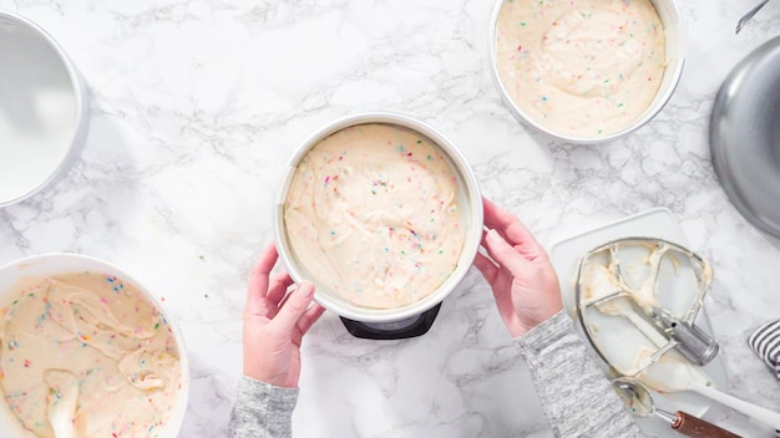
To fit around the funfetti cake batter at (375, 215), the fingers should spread 0.185 m.
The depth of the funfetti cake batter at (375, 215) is 0.983 m.
